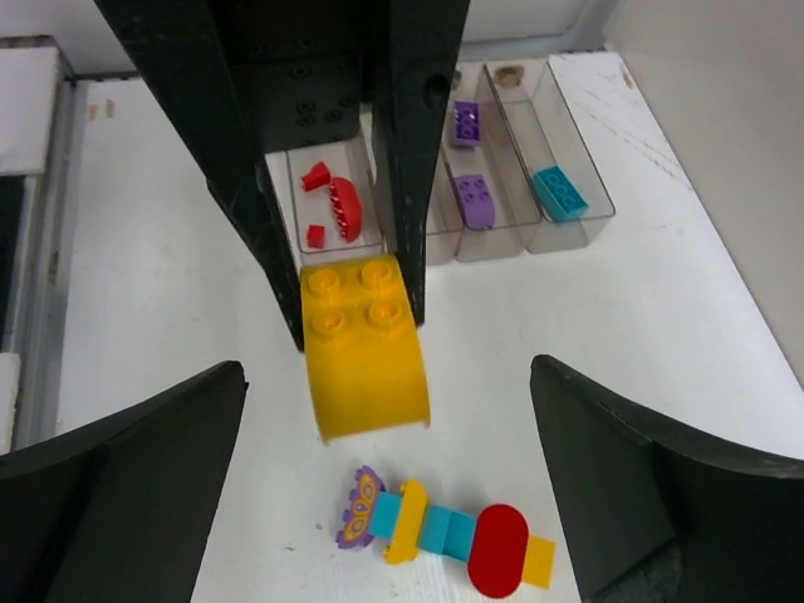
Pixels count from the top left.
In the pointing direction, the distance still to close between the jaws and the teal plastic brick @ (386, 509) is 0.042m.
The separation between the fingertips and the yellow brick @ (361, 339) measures 0.016m.
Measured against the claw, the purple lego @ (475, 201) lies right.
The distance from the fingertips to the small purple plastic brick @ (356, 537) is 0.271m.
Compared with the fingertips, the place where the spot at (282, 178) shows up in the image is higher.
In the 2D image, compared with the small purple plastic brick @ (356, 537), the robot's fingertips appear higher.
